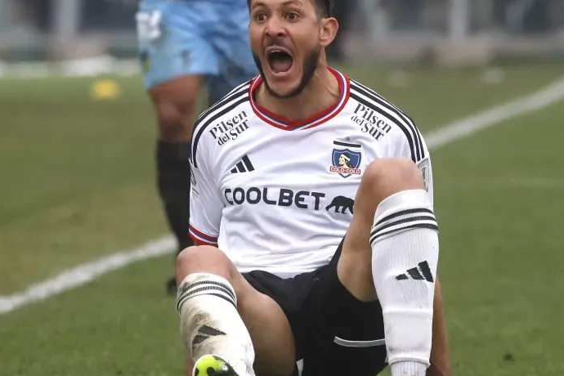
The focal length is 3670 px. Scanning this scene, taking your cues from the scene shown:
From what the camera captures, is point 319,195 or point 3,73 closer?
point 319,195

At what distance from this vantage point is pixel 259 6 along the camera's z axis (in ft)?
31.6

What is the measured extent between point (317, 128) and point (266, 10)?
401mm

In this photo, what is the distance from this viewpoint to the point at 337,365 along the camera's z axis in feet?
31.5

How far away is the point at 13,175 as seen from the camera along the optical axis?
26.4 m

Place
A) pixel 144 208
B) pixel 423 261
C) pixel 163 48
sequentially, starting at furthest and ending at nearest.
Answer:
1. pixel 144 208
2. pixel 163 48
3. pixel 423 261

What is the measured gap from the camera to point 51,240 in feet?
64.7

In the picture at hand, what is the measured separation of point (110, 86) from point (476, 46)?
18621 millimetres

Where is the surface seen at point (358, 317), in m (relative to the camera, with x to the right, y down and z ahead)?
(0.20, 0.33, 9.42)

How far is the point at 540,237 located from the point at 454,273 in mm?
2435

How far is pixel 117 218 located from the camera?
21.8m

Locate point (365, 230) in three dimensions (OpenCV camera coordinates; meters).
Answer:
(0.21, 0.10, 9.12)

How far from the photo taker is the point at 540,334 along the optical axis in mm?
14059

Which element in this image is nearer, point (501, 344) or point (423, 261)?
point (423, 261)

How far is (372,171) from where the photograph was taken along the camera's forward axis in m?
8.99

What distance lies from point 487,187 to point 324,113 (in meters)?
14.6

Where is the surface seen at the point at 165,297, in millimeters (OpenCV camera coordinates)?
(-509, 480, 16011)

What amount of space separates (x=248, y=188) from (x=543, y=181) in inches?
601

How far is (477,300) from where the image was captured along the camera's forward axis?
620 inches

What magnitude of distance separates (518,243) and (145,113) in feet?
61.4

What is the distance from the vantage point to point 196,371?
329 inches

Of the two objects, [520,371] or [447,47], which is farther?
[447,47]

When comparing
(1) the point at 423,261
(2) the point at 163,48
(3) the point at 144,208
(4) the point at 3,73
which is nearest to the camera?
(1) the point at 423,261
